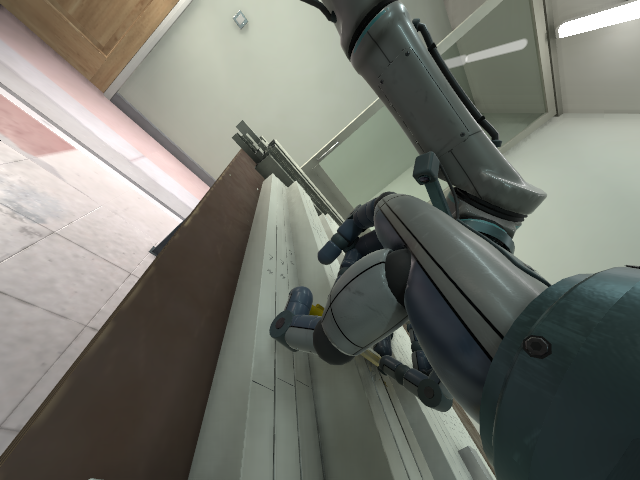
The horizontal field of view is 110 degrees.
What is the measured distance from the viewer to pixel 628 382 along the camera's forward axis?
2.9 centimetres

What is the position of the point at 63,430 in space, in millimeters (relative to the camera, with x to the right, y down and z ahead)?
(-104, 77, 92)

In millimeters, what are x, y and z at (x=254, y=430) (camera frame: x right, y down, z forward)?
(-32, 94, 113)

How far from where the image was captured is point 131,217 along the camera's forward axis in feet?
4.222

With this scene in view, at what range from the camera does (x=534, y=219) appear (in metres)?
1.425

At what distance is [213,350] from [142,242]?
4.550 ft

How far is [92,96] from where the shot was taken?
1742 mm

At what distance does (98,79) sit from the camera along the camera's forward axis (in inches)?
72.30

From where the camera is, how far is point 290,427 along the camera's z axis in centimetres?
13.1

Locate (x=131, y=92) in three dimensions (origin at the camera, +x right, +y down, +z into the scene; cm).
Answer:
(-158.5, -124.0, 191.1)

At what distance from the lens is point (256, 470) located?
10.1 cm

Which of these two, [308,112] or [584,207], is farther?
[308,112]

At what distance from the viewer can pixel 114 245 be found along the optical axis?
109.3 centimetres

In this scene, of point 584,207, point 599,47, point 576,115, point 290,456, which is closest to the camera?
point 290,456

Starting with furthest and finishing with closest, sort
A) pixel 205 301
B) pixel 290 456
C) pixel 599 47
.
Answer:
pixel 599 47 → pixel 205 301 → pixel 290 456

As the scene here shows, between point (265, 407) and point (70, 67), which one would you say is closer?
point (265, 407)

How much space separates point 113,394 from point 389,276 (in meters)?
0.143

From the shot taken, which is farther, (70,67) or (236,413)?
(70,67)

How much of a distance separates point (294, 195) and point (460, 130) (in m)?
0.384

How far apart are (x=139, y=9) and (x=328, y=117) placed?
1.628 m

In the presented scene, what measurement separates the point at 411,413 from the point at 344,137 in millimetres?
1632

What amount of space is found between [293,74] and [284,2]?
1.546 feet

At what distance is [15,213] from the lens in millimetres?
855
